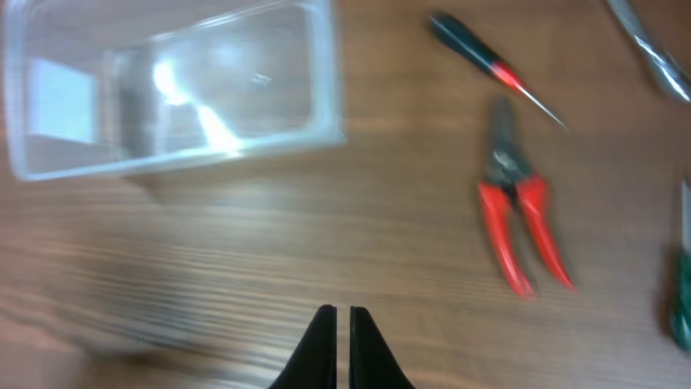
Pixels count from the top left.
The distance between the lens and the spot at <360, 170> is 34 cm.
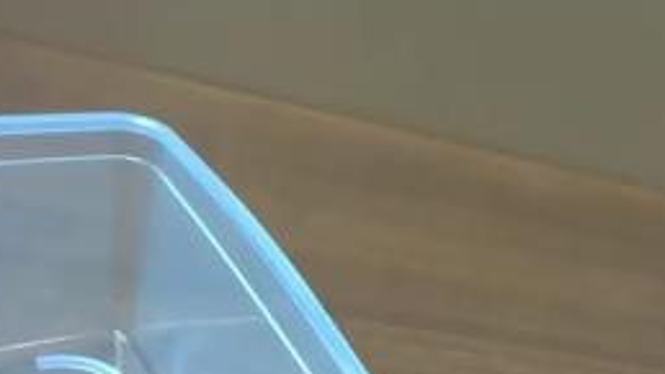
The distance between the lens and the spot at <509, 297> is 44 cm.
